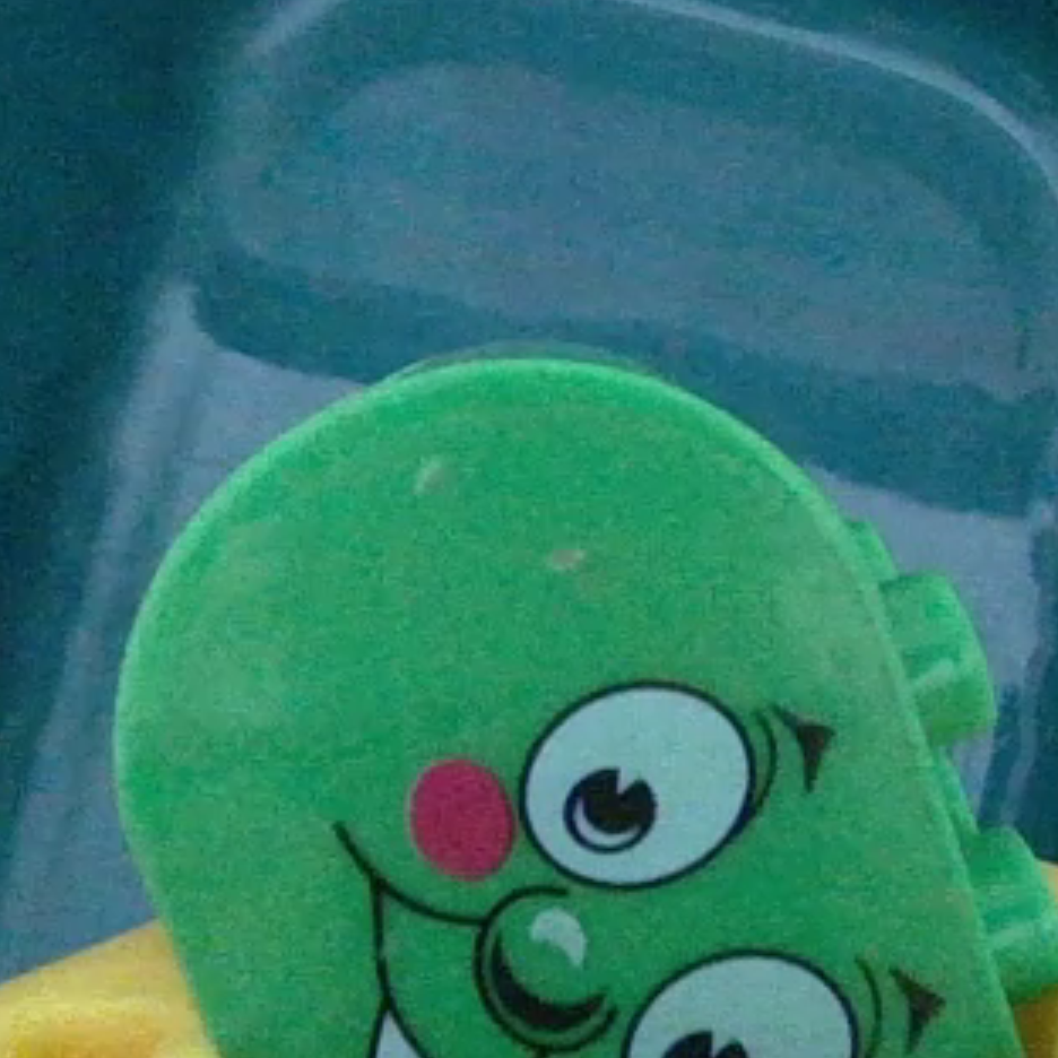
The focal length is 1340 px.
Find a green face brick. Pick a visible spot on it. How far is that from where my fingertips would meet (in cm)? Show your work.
Where the fingertips would meet: at (666, 948), depth ~ 9.3 cm
Green face brick: at (574, 879), depth ~ 6.4 cm
Forward = object depth - fingertip depth = 6.4 - 9.3 = -2.9 cm
Right of the fingertips ~ -0.5 cm
Down from the fingertips ~ -1.4 cm
Distance = sqrt(forward**2 + right**2 + down**2) = sqrt((-2.9)**2 + (-0.5)**2 + (-1.4)**2) = 3.3 cm
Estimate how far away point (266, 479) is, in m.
0.06
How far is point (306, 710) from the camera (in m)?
0.06
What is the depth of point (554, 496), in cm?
6.4
